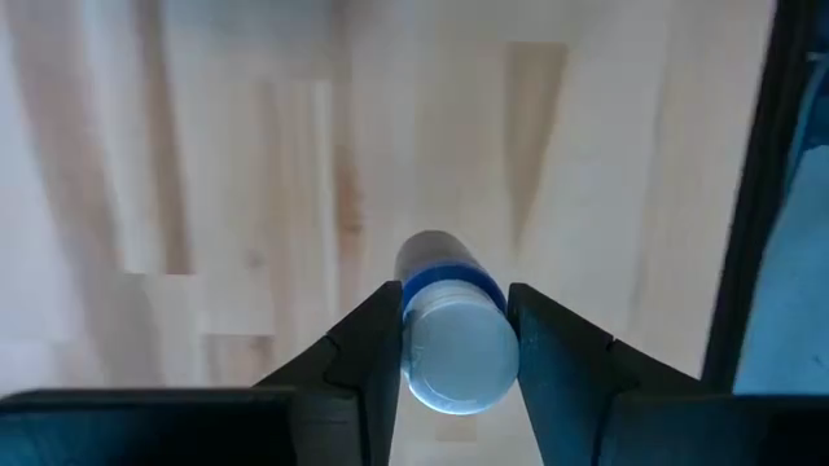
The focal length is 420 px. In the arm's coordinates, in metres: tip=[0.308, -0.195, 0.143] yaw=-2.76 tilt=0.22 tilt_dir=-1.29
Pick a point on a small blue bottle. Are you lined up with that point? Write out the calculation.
Small blue bottle: at (446, 280)
Where the gripper would land: (455, 309)
Offset right in the picture ≈ -0.002 m
Offset up in the picture ≈ 0.007 m
Picture right, in the arm's axes = (cos(yaw), sin(yaw)) = (cos(-2.76), sin(-2.76)) = (-0.928, -0.372)
Picture up, in the arm's axes = (-sin(yaw), cos(yaw)) = (0.372, -0.928)
Move = offset right × picture right + offset up × picture up = -0.002 × (-0.928, -0.372) + 0.007 × (0.372, -0.928) = (0.004, -0.006) m
New position = tip + move = (0.308, -0.195) + (0.004, -0.006) = (0.312, -0.201) m
Length of the move = √(0.004² + (-0.006)²) = 0.007 m
Lined up (within 0.02 m)? 0.007 < 0.02, so yes
